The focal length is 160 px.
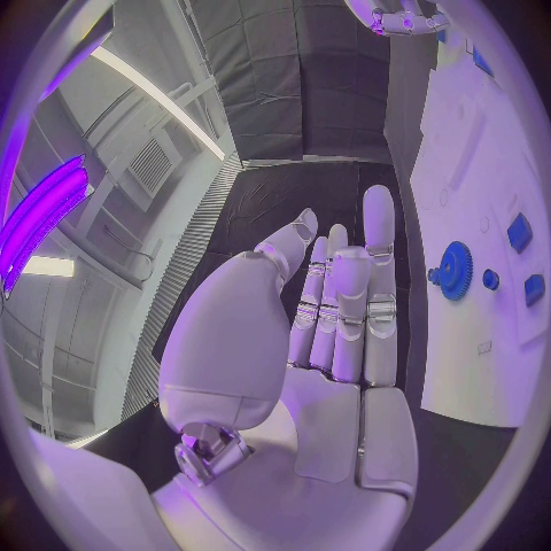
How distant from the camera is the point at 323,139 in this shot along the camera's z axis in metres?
1.037

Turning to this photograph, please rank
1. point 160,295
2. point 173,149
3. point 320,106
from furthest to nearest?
point 173,149
point 160,295
point 320,106

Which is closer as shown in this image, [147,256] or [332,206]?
[332,206]

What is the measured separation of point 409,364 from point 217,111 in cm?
334.8

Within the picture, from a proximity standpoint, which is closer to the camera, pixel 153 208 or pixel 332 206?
pixel 332 206

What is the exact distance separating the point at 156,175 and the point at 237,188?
1136 millimetres

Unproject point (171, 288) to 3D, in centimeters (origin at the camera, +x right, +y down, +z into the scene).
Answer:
(-86.4, 8.1, 108.3)

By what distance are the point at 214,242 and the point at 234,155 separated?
1.050 metres

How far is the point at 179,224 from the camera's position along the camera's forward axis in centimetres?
135.4

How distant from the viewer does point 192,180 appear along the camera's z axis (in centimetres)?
160.3

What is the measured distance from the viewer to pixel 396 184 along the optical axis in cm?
85.1

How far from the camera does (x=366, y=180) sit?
92.2cm

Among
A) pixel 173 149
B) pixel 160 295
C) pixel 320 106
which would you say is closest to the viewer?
pixel 320 106

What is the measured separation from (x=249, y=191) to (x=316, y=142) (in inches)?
25.06

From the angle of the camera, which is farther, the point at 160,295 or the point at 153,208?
the point at 153,208

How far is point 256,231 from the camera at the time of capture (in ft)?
3.268

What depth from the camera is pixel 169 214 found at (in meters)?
1.478

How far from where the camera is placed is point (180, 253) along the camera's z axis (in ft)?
3.930

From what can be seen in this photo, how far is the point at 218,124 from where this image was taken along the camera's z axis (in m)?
2.142

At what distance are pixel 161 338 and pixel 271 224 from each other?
3.411 feet

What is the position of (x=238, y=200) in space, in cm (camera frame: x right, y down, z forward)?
(-32.6, -49.2, 117.6)

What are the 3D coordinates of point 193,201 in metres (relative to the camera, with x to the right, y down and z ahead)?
(-0.901, -0.635, 1.433)

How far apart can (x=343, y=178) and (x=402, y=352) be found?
0.947m
